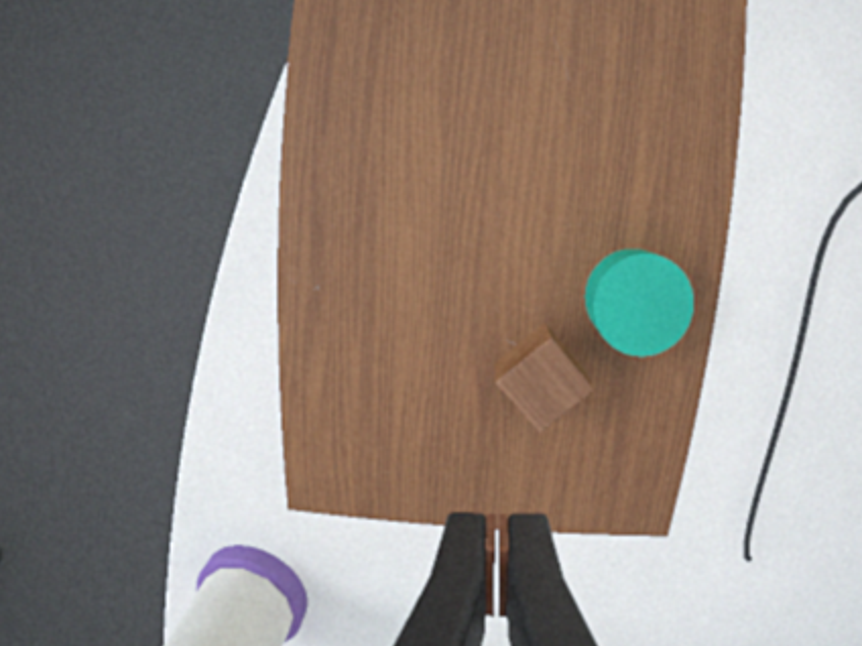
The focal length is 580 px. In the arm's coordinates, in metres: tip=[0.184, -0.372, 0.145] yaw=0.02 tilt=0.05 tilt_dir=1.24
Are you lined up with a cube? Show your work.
Cube: pixel (541, 378)
Going straight down, the gripper lands at: (492, 333)
Gap right in the picture ≈ 0.027 m
Gap up in the picture ≈ -0.016 m
Picture right, in the arm's axes = (cos(yaw), sin(yaw)) = (cos(0.02), sin(0.02)) = (1.000, 0.020)
Picture up, in the arm's axes = (-sin(yaw), cos(yaw)) = (-0.020, 1.000)
Move = gap right * picture right + gap up * picture up = 0.027 * (1.000, 0.020) + (-0.016) * (-0.020, 1.000) = (0.027, -0.015) m
New position = tip + move = (0.184, -0.372) + (0.027, -0.015) = (0.211, -0.387) m
Distance to move = sqrt(0.027^2 + (-0.015)^2) = 0.031 m
Lined up (within 0.02 m)? 0.031 >= 0.02, so no
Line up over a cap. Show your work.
Cap: pixel (639, 301)
Going straight down, the gripper lands at: (492, 333)
Gap right in the picture ≈ 0.082 m
Gap up in the picture ≈ 0.026 m
Picture right, in the arm's axes = (cos(yaw), sin(yaw)) = (cos(0.02), sin(0.02)) = (1.000, 0.020)
Picture up, in the arm's axes = (-sin(yaw), cos(yaw)) = (-0.020, 1.000)
Move = gap right * picture right + gap up * picture up = 0.082 * (1.000, 0.020) + 0.026 * (-0.020, 1.000) = (0.081, 0.028) m
New position = tip + move = (0.184, -0.372) + (0.081, 0.028) = (0.265, -0.344) m
Distance to move = sqrt(0.081^2 + 0.028^2) = 0.086 m
Already lined up (within 0.02 m)? 0.086 >= 0.02, so no
